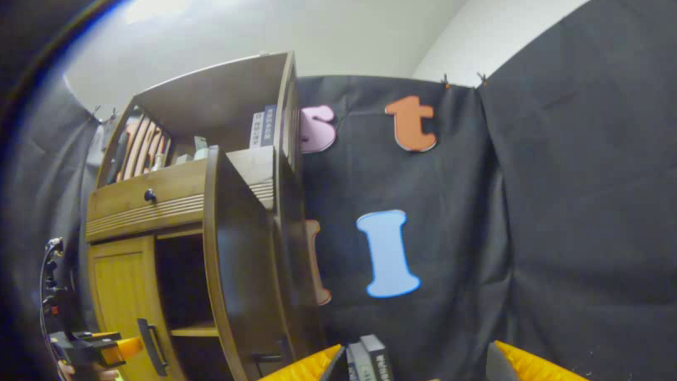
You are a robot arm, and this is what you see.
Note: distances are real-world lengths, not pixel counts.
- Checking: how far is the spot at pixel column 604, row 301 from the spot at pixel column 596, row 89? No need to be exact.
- 29 in
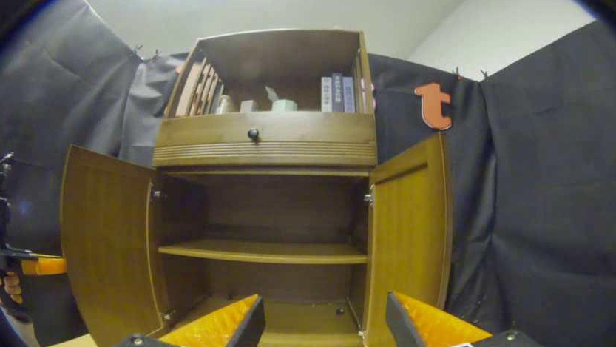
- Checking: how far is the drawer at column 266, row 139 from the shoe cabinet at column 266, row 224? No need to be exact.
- 18 in
